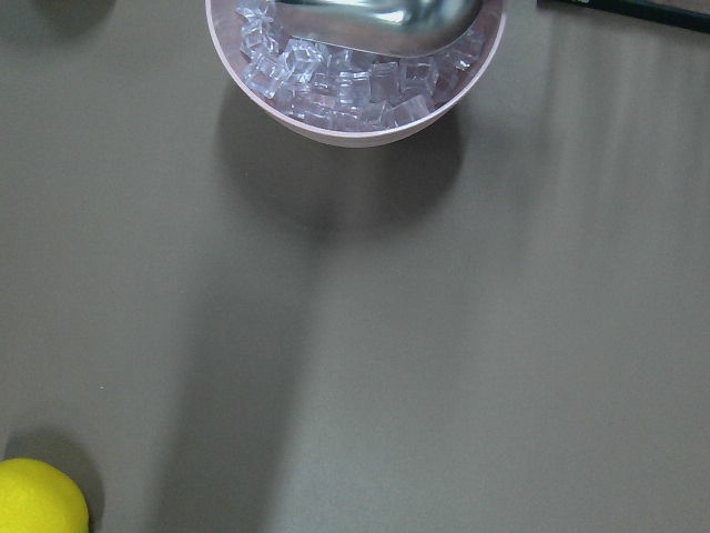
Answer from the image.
Would point (x=99, y=350) be more than 60cm from the camera in this shot? Nope.
Please report the distance between the lens and point (x=423, y=161). Answer in a sentence. It's about 42.4cm away.
Could you tell me how far apart point (x=490, y=281) and point (x=386, y=262) really are? Tell me briefly. Approximately 8.5cm.
the depth at point (x=672, y=442)? Tell me briefly. Estimated at 39.5cm.
What's the camera depth reading for point (x=490, y=281)? Tell me briefly. About 41.1cm from the camera.
From point (x=127, y=410), how far is point (x=99, y=350)? Answer in a sentence. They're about 5.2cm apart.
